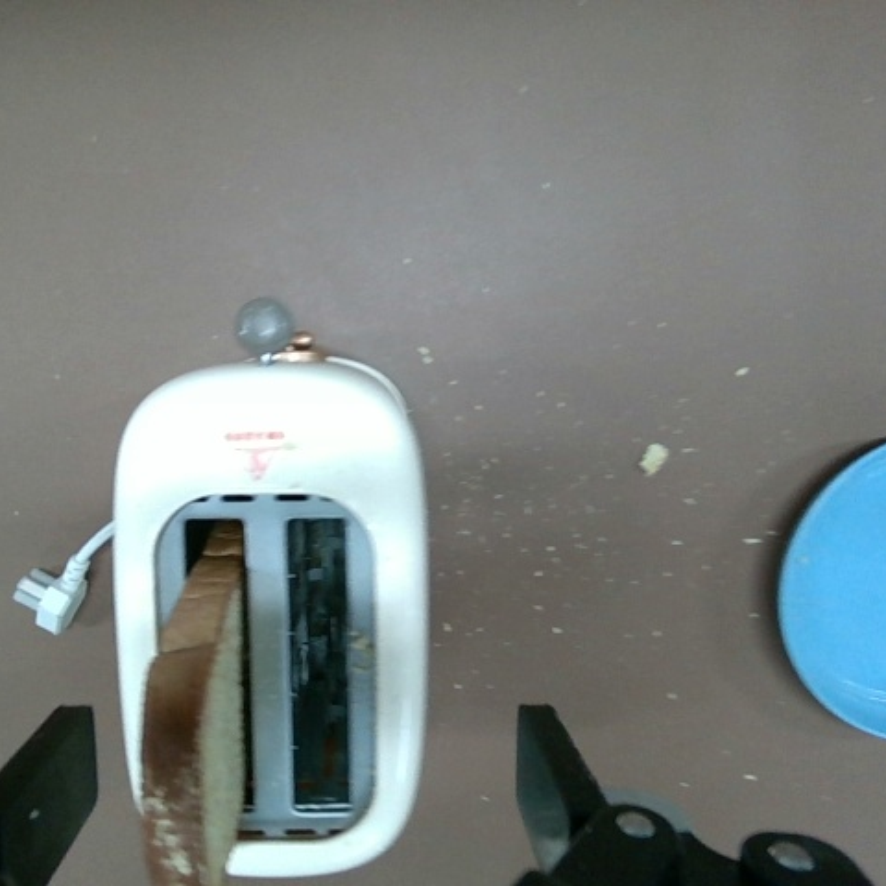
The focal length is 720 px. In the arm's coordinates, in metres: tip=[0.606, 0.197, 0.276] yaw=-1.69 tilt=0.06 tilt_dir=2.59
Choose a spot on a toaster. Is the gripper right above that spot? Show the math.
Toaster: at (292, 442)
Going straight down, the gripper lands at: (337, 549)
Offset right in the image ≈ -0.016 m
Offset up in the image ≈ 0.047 m
Image right, in the arm's axes = (cos(yaw), sin(yaw)) = (cos(-1.69), sin(-1.69)) = (-0.119, -0.993)
Image up, in the arm's axes = (-sin(yaw), cos(yaw)) = (0.993, -0.119)
Move = offset right × image right + offset up × image up = -0.016 × (-0.119, -0.993) + 0.047 × (0.993, -0.119) = (0.049, 0.010) m
Target = tip + move = (0.606, 0.197) + (0.049, 0.010) = (0.655, 0.207) m
Distance to move = √(0.049² + 0.010²) = 0.050 m
Lined up (within 0.02 m)? 0.050 ≥ 0.02, so no
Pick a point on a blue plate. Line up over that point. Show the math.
Blue plate: at (857, 598)
Going straight down, the gripper lands at: (337, 549)
Offset right in the image ≈ 0.320 m
Offset up in the image ≈ -0.080 m
Image right, in the arm's axes = (cos(yaw), sin(yaw)) = (cos(-1.69), sin(-1.69)) = (-0.119, -0.993)
Image up, in the arm's axes = (-sin(yaw), cos(yaw)) = (0.993, -0.119)
Move = offset right × image right + offset up × image up = 0.320 × (-0.119, -0.993) + (-0.080) × (0.993, -0.119) = (-0.118, -0.308) m
Target = tip + move = (0.606, 0.197) + (-0.118, -0.308) = (0.488, -0.111) m
Distance to move = √((-0.118)² + (-0.308)²) = 0.330 m
Lined up before moving (within 0.02 m)? 0.330 ≥ 0.02, so no
